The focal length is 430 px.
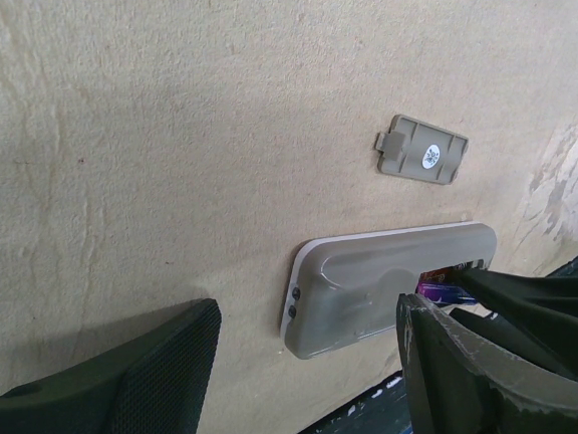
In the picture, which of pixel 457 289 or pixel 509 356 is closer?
pixel 509 356

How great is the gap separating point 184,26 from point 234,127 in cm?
3.0

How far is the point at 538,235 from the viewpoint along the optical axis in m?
0.308

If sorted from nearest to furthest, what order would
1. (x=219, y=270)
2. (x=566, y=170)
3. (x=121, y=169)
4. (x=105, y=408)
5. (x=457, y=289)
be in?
1. (x=105, y=408)
2. (x=121, y=169)
3. (x=219, y=270)
4. (x=457, y=289)
5. (x=566, y=170)

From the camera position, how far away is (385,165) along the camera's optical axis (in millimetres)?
173

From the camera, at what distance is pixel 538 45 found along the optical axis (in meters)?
0.209

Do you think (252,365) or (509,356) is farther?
(252,365)

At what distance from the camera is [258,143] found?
5.44 inches

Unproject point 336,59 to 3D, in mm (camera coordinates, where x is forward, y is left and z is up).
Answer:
(143, -16, 52)

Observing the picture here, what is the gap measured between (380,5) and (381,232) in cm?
9.1

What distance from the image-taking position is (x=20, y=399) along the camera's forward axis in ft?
0.233

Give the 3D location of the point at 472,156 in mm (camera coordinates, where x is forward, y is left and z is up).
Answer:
(212, -94, 31)

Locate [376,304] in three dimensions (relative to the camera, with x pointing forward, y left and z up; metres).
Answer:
(0.176, -0.037, -0.037)

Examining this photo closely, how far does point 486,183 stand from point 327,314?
131mm

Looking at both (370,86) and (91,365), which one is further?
(370,86)

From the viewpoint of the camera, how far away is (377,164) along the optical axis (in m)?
0.174

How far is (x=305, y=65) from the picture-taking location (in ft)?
0.449

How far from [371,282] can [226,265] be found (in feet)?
0.190

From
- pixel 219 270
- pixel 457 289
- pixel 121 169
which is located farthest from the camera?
pixel 457 289

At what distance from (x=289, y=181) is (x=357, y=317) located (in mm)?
63

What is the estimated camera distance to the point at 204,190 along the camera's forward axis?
0.134m

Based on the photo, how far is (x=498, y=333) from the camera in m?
0.182

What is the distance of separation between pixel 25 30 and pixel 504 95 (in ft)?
0.652
